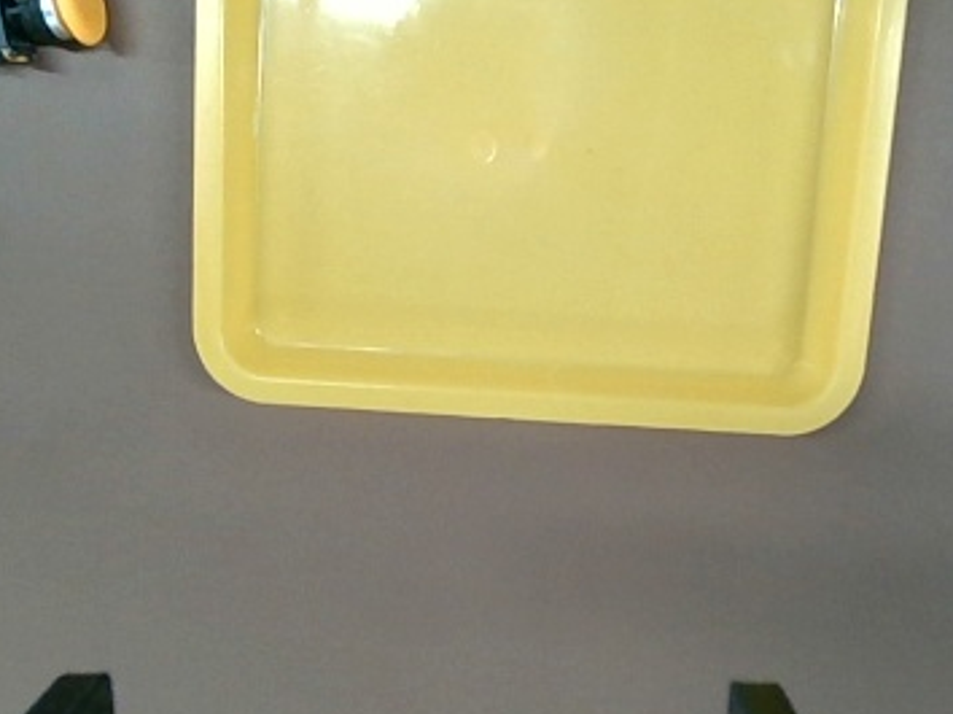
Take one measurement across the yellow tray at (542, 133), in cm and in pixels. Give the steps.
Real span ≈ 33.4 cm
Edges: (198, 119), (886, 160)
Span in the image = √((886 − 198)² + (160 − 119)²) = 689 px
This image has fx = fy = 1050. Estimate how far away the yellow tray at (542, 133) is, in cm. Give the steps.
Depth = focal length × real span ÷ span in the image = 1050 × 33.4 ÷ 689 = 50.9 cm
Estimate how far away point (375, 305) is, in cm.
54.1
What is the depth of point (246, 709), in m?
0.578
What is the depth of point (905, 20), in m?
0.510
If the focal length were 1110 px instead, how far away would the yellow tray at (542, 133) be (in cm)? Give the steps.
Depth = focal length × real span ÷ span in the image = 1110 × 33.4 ÷ 689 = 53.8 cm
